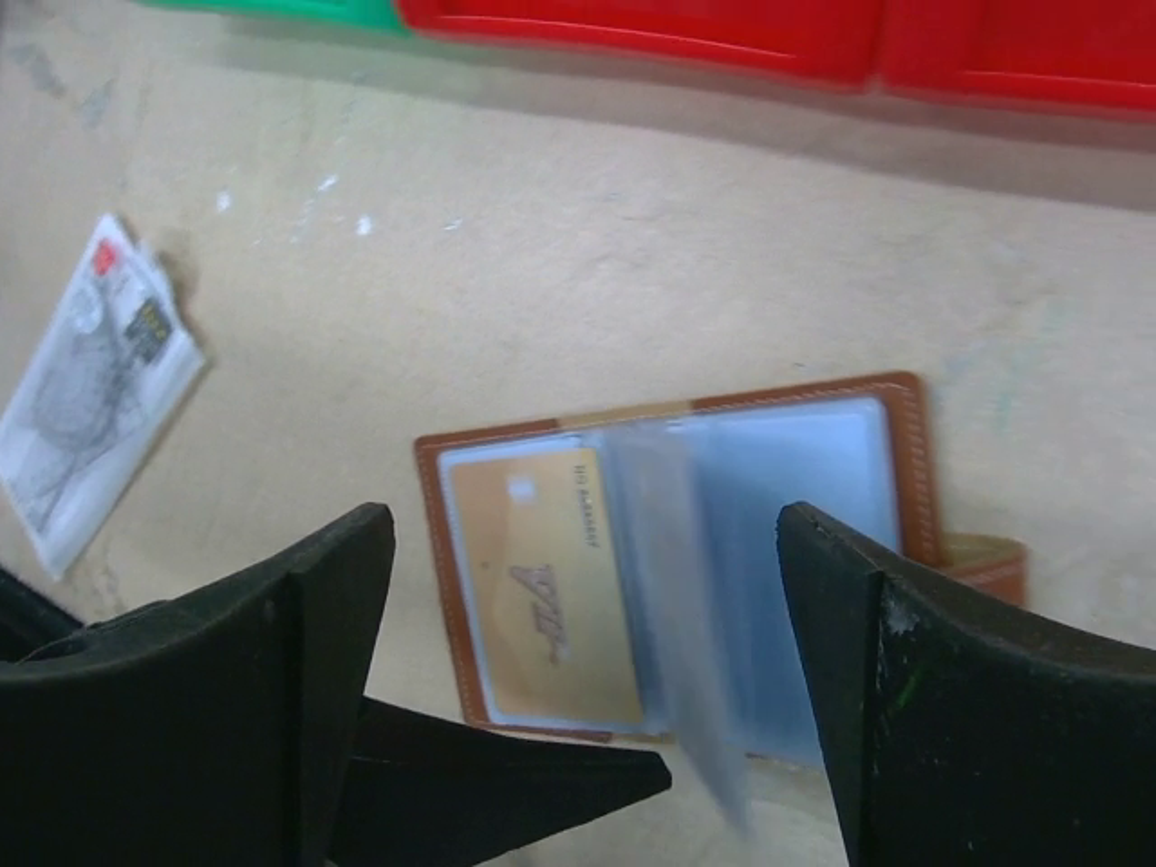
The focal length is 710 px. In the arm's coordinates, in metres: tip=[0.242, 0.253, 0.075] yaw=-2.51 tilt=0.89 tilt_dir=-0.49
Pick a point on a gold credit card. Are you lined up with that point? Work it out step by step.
Gold credit card: pixel (539, 587)
Where the gripper would land, going straight down: (680, 478)
Offset right in the picture: about -0.049 m
Offset up in the picture: about -0.040 m
Picture right, in the arm's axes = (cos(yaw), sin(yaw)) = (cos(-2.51), sin(-2.51)) = (-0.807, -0.590)
Picture up, in the arm's axes = (-sin(yaw), cos(yaw)) = (0.590, -0.807)
Move = offset right * picture right + offset up * picture up = -0.049 * (-0.807, -0.590) + (-0.040) * (0.590, -0.807) = (0.016, 0.061) m
Goal = tip + move = (0.242, 0.253) + (0.016, 0.061) = (0.258, 0.314) m
Distance to move = sqrt(0.016^2 + 0.061^2) = 0.063 m
Lined up (within 0.02 m)? 0.063 >= 0.02, so no
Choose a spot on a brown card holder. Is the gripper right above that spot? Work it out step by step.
Brown card holder: pixel (913, 470)
Where the gripper would land, going straight down: (680, 478)
Offset right in the picture: about 0.059 m
Offset up in the picture: about 0.005 m
Picture right, in the arm's axes = (cos(yaw), sin(yaw)) = (cos(-2.51), sin(-2.51)) = (-0.807, -0.590)
Picture up, in the arm's axes = (-sin(yaw), cos(yaw)) = (0.590, -0.807)
Move = offset right * picture right + offset up * picture up = 0.059 * (-0.807, -0.590) + 0.005 * (0.590, -0.807) = (-0.045, -0.039) m
Goal = tip + move = (0.242, 0.253) + (-0.045, -0.039) = (0.197, 0.214) m
Distance to move = sqrt((-0.045)^2 + (-0.039)^2) = 0.060 m
Lined up (within 0.02 m)? 0.060 >= 0.02, so no
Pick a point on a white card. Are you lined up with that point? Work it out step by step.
White card: pixel (100, 389)
Where the gripper would land, going straight down: (680, 478)
Offset right in the picture: about -0.271 m
Offset up in the picture: about 0.021 m
Picture right, in the arm's axes = (cos(yaw), sin(yaw)) = (cos(-2.51), sin(-2.51)) = (-0.807, -0.590)
Picture up, in the arm's axes = (-sin(yaw), cos(yaw)) = (0.590, -0.807)
Move = offset right * picture right + offset up * picture up = -0.271 * (-0.807, -0.590) + 0.021 * (0.590, -0.807) = (0.231, 0.143) m
Goal = tip + move = (0.242, 0.253) + (0.231, 0.143) = (0.473, 0.396) m
Distance to move = sqrt(0.231^2 + 0.143^2) = 0.272 m
Lined up (within 0.02 m)? 0.272 >= 0.02, so no
